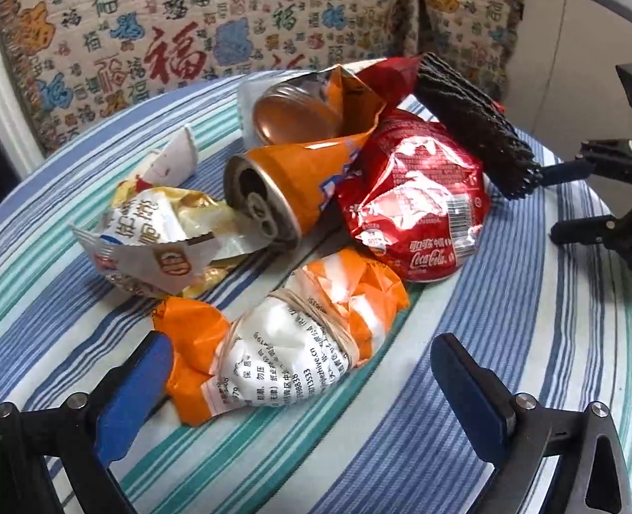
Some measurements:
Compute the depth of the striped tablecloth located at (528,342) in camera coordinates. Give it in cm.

approximately 13.1 centimeters

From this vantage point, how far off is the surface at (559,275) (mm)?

approximately 159 millimeters

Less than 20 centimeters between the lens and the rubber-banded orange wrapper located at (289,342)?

yes

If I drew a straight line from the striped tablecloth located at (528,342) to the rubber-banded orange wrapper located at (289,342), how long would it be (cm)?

approximately 12.7 centimeters

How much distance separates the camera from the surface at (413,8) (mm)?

approximately 605 millimeters

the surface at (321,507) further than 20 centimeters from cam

no

